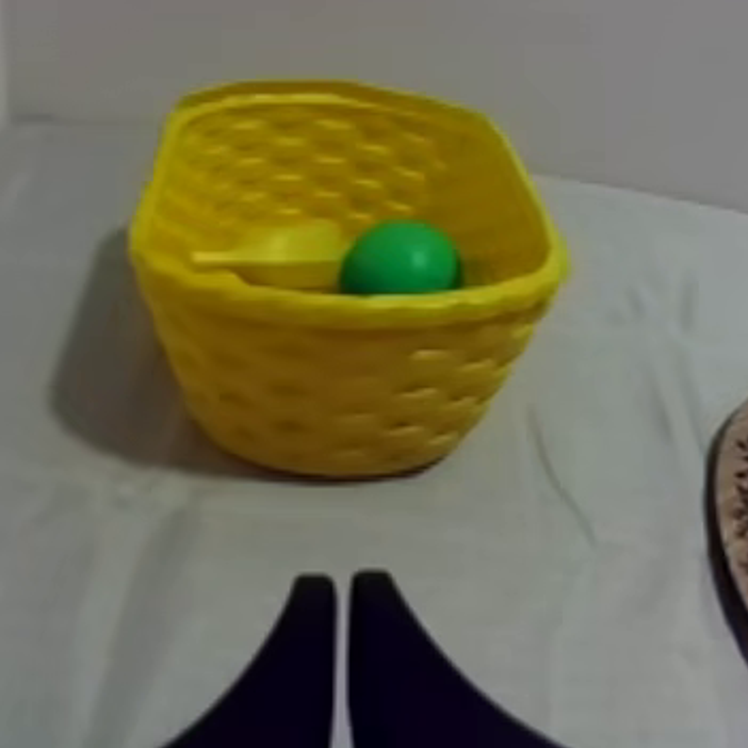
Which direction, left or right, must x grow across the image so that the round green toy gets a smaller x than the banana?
left
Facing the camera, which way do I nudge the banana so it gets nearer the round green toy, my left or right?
left
